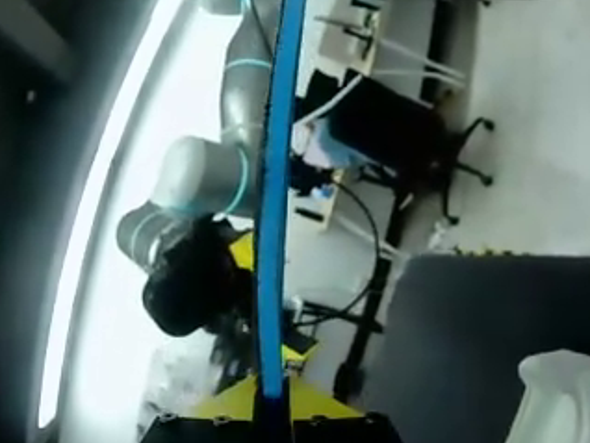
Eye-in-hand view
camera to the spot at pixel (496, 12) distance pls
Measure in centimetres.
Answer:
223.0
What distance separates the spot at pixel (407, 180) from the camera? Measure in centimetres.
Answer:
236.6
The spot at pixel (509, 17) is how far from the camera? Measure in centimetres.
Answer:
203.8
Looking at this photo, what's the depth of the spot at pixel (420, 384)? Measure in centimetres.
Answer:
60.5
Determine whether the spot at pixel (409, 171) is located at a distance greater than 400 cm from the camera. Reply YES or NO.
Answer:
NO
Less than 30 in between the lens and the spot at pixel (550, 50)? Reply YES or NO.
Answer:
NO
